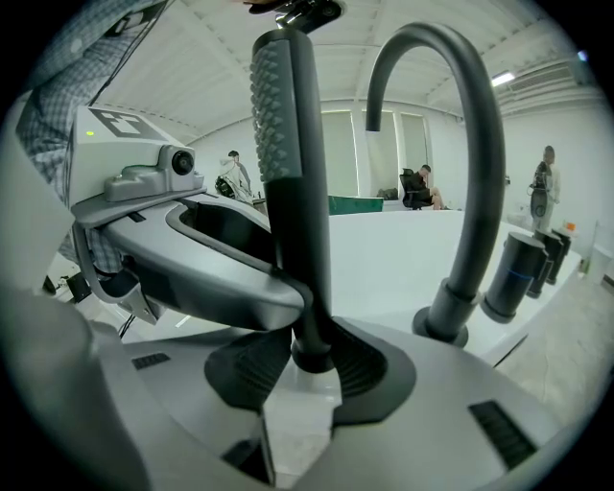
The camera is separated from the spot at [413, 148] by 2.6 m.
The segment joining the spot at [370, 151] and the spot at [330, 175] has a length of 1.1 m.
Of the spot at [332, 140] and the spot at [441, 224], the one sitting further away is the spot at [332, 140].
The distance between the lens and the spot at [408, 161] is 2.8 m.
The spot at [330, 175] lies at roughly 3.1 m from the camera.
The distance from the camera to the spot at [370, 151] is 2.8 m.
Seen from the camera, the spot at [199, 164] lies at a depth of 3.1 m.
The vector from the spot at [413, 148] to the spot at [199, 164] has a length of 5.6 m.
